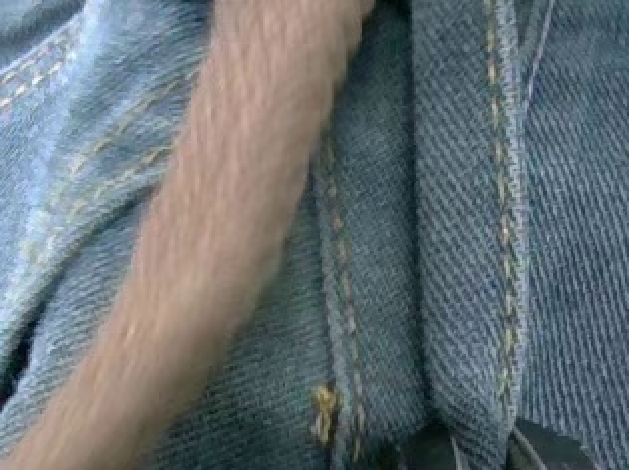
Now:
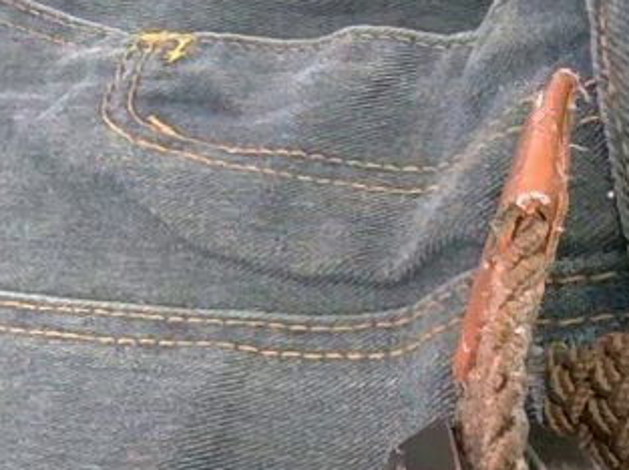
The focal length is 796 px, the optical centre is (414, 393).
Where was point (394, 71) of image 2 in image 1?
out of view
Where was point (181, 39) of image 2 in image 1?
out of view
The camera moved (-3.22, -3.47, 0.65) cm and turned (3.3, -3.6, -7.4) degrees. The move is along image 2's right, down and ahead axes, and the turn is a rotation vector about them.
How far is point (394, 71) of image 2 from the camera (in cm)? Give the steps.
Match in image 1: out of view, so can't triangulate
Depth ≈ 16.2 cm
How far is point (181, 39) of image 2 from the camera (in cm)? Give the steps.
Match in image 1: out of view, so can't triangulate
Depth ≈ 19.0 cm
